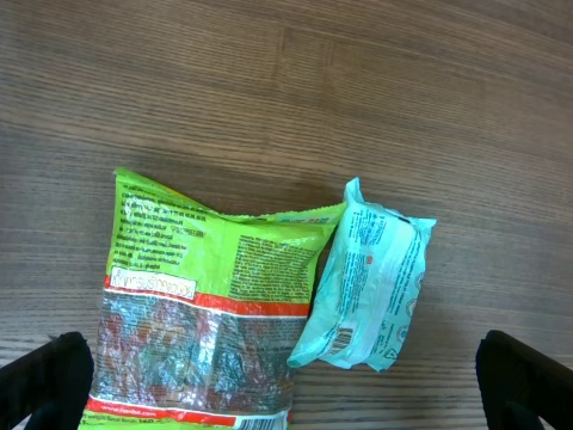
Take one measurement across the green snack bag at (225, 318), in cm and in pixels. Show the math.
Real size ≈ 12.2 cm
Opposite edges: (103, 299), (301, 330)
Size in the image = sqrt((301 - 103)^2 + (330 - 299)^2) = 200 px
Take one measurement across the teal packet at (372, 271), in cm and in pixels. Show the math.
Real size ≈ 11.1 cm
Opposite edges: (340, 367), (393, 210)
Size in the image = sqrt((393 - 340)^2 + (367 - 210)^2) = 166 px
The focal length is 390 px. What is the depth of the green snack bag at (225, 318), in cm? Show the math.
Depth = focal length * real size / size in the image = 390 * 12.2 / 200 = 23.8 cm
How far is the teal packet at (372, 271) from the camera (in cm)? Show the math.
Depth = focal length * real size / size in the image = 390 * 11.1 / 166 = 26.1 cm
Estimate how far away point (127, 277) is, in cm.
22.7
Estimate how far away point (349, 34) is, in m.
0.277
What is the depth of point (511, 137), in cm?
32.0
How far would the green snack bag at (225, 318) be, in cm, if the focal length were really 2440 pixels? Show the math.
Depth = focal length * real size / size in the image = 2440 * 12.2 / 200 = 148.8 cm
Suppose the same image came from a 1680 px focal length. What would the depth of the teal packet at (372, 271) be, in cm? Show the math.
Depth = focal length * real size / size in the image = 1680 * 11.1 / 166 = 112.3 cm
